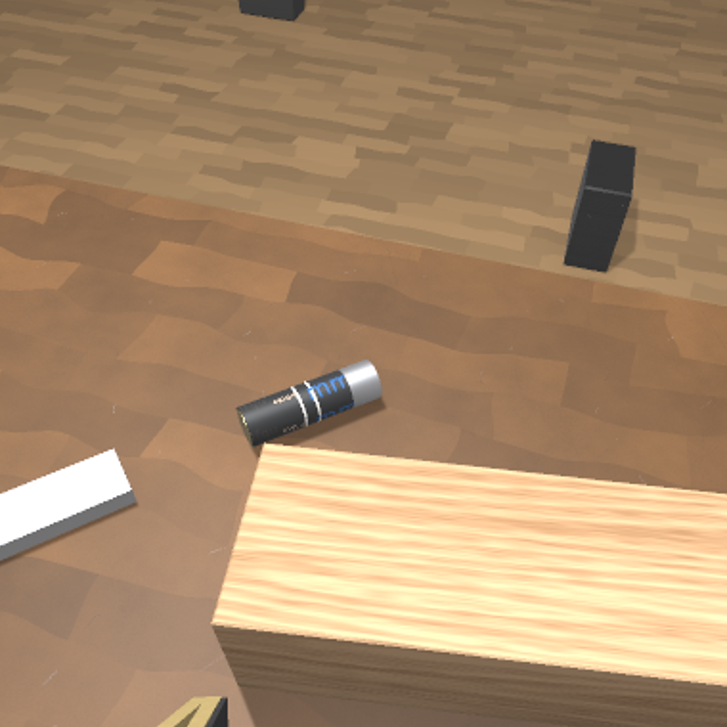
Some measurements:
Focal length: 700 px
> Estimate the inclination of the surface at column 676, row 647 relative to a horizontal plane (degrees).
0
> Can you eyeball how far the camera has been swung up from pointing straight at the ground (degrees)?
43
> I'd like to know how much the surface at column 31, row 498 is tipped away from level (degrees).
0
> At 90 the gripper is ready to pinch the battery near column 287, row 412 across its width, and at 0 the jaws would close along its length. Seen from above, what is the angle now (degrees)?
29
